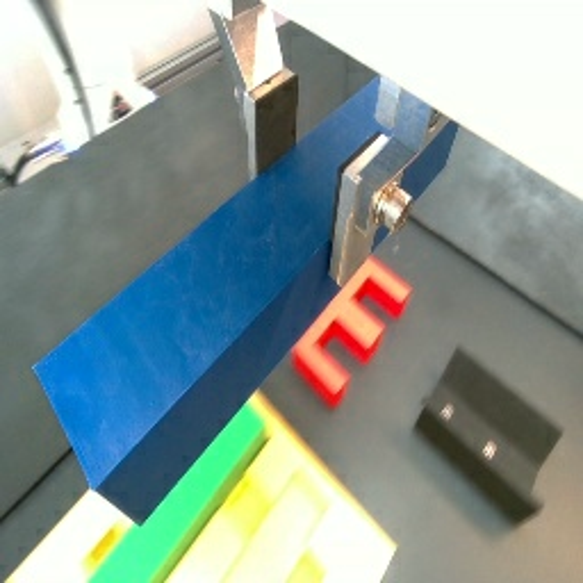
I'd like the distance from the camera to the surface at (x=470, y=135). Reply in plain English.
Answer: It's 518 mm away.
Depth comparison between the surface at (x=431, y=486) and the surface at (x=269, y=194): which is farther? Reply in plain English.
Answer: That's the surface at (x=431, y=486).
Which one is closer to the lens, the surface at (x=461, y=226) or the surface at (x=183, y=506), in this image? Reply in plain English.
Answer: The surface at (x=183, y=506), by the look of it.
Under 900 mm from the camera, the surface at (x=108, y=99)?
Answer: yes
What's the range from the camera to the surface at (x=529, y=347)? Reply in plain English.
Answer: 461 mm.
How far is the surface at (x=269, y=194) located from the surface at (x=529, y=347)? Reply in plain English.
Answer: About 456 mm, straight-line.
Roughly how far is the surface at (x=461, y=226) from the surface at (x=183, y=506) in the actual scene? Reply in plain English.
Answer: roughly 475 mm
